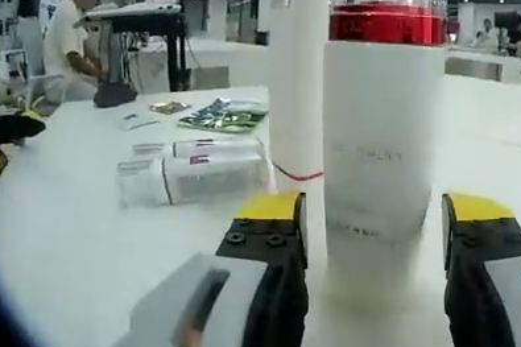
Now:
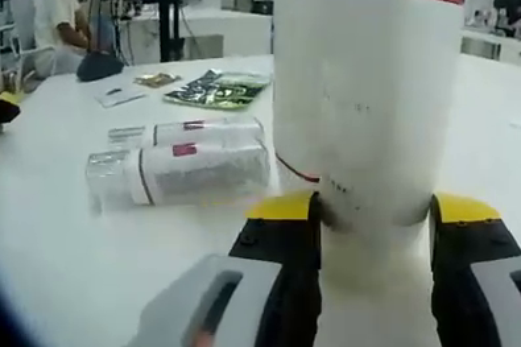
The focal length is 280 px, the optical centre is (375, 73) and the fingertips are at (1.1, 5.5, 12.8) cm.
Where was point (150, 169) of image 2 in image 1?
[171, 174]
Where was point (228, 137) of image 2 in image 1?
[235, 151]
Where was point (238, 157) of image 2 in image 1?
[243, 165]
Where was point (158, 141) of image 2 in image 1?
[177, 153]
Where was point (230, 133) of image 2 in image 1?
[236, 148]
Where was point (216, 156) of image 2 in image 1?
[226, 164]
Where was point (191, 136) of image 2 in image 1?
[205, 150]
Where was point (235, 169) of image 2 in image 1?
[241, 175]
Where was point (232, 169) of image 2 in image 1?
[239, 175]
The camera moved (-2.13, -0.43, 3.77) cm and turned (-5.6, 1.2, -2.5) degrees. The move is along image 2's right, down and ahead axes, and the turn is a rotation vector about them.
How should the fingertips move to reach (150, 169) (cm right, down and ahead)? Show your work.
Match in image 1: (171, 174)
Lens distortion: large, but it has little effect on this depth
Without the rotation = (171, 174) rotated by (5.6, -1.2, 2.5) degrees = (164, 136)
Disparity in y = 136 - 169 = -33 px
Pixels from centre = 136 - 73 = 63 px
Depth = (focal length * move down - pixels from centre * move ahead) / disparity = (280 * (-0.43) - 63 * 3.77) / (-33) = (-120.4 - 237.51) / (-33) = -357.91 / (-33) = 10.8 cm
Right of the camera ≈ -12.2 cm
Down from the camera ≈ 5.2 cm
From the fingertips = (right, down, depth) - fingertips = (-12.2, 5.2, 10.8) - (1.1, 5.5, 12.8) = (-13.3, -0.3, -2.0) cm
Would the fingertips close on that exact spot? no
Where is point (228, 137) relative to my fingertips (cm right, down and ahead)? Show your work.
Match in image 1: (235, 151)
Lens distortion: too large to triangulate
Estimated depth ≈ 15.6 cm
Right of the camera ≈ -9.2 cm
Down from the camera ≈ 4.1 cm
From the fingertips = (right, down, depth) - fingertips = (-9.2, 4.1, 15.6) - (1.1, 5.5, 12.8) = (-10.3, -1.4, 2.8) cm
Would the fingertips close on that exact spot? no
